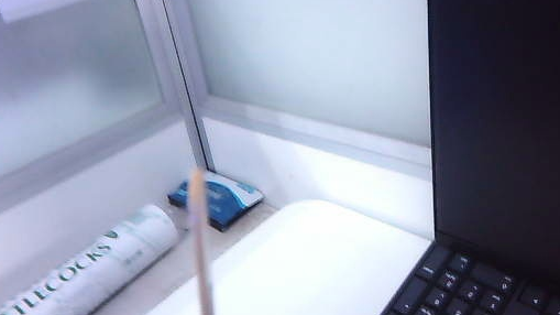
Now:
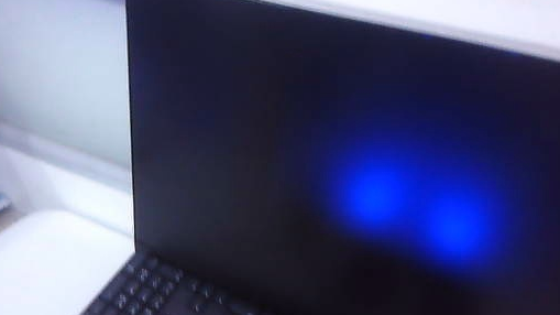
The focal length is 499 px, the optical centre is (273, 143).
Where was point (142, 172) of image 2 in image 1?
[450, 126]
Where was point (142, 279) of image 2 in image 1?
[449, 285]
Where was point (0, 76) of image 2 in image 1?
[245, 50]
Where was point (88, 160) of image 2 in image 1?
[349, 134]
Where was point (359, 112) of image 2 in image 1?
out of view
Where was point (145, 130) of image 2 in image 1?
[458, 56]
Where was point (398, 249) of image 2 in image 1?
out of view
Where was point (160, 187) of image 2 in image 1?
[481, 147]
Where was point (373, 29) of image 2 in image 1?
out of view
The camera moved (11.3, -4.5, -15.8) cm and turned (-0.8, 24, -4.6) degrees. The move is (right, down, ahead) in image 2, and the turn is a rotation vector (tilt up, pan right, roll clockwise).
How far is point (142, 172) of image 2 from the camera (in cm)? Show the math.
Same point in image 1: (450, 126)
Lens distortion: small
Without the rotation = (450, 126) rotated by (0.8, -24, 4.6) degrees = (235, 125)
Parallax in x = 235 - 142 = 93 px
Pixels from centre = 235 - 273 = -38 px
Depth = (focal length · move right - pixels from centre · move ahead) / parallax = (499 · 11.3 - (-38) · (-15.8)) / 93 = (5638.7 - 600.4) / 93 = 5038.3 / 93 = 54.2 cm
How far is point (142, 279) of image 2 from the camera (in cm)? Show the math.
Same point in image 1: (449, 285)
Lens distortion: small
Without the rotation = (449, 285) rotated by (0.8, -24, 4.6) degrees = (222, 275)
Parallax in x = 222 - 142 = 80 px
Pixels from centre = 222 - 273 = -51 px
Depth = (focal length · move right - pixels from centre · move ahead) / parallax = (499 · 11.3 - (-51) · (-15.8)) / 80 = (5638.7 - 805.8) / 80 = 4832.9 / 80 = 60.4 cm
